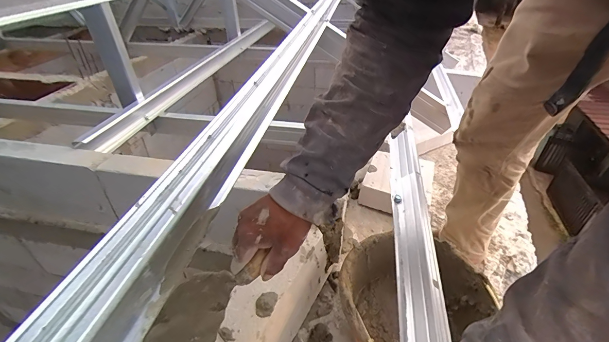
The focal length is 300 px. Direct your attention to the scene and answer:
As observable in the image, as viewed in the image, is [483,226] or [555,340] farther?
[483,226]

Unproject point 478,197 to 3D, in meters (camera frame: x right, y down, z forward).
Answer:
(0.357, 0.054, 0.620)

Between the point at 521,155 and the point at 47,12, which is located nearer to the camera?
the point at 47,12

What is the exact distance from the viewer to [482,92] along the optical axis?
49.5cm

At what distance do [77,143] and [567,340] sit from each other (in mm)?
946

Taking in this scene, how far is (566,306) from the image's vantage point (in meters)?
0.157

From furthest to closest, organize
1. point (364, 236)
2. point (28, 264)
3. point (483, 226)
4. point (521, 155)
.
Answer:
point (28, 264)
point (364, 236)
point (483, 226)
point (521, 155)

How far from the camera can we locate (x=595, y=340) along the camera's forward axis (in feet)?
0.474

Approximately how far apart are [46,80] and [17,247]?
95.4cm

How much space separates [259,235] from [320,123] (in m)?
0.134

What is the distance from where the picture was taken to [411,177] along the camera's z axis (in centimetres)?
42.9

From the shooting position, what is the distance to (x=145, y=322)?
0.173 metres

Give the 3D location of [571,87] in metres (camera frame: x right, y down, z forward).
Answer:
(0.304, -0.095, 0.344)

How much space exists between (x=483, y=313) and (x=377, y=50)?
475 mm

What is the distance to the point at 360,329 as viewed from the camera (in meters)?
0.466

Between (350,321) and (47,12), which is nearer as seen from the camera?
(47,12)

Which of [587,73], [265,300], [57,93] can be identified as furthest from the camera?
[57,93]

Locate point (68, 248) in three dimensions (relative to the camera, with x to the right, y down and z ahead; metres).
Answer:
(-0.742, 0.245, 0.953)

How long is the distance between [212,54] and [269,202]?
4.303ft

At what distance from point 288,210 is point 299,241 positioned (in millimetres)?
42

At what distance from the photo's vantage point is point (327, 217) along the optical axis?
0.330 metres

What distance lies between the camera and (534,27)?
16.02 inches

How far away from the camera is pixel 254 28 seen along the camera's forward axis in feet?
5.973
